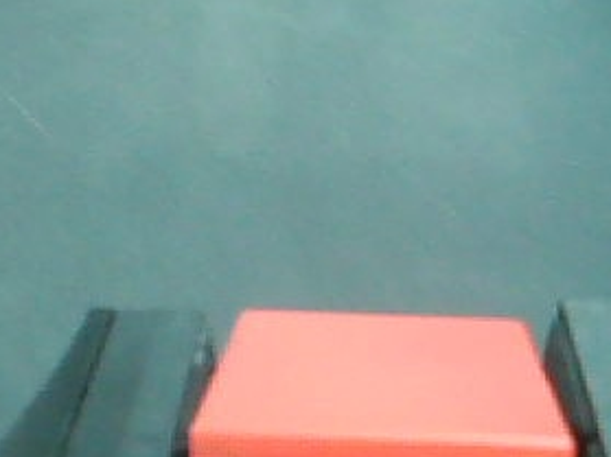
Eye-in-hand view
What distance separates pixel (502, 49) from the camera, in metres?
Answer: Roughly 0.644 metres.
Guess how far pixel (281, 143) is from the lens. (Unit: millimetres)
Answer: Roughly 567 millimetres.
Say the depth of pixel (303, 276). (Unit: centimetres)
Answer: Roughly 49.3 centimetres.
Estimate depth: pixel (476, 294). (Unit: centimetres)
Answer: Roughly 48.8 centimetres.
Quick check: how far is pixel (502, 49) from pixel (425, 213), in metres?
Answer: Roughly 0.165 metres.
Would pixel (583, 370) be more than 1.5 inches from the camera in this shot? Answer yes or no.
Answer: Yes.
